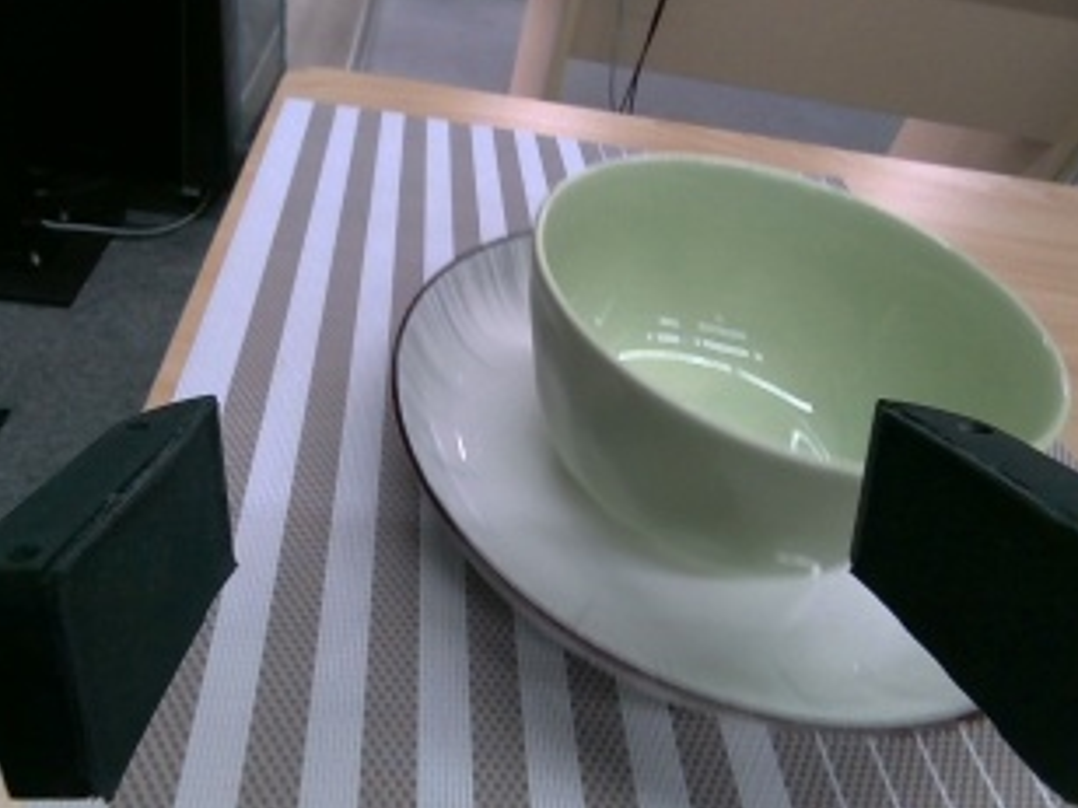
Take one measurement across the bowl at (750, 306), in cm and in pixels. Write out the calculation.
Physical size ≈ 11.7 cm
Opposite edges: (537, 365), (1062, 365)
Size in the image = 1062 - 537 = 525 px
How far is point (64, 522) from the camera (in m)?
0.066
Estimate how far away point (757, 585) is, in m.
0.196
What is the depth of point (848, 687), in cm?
16.8
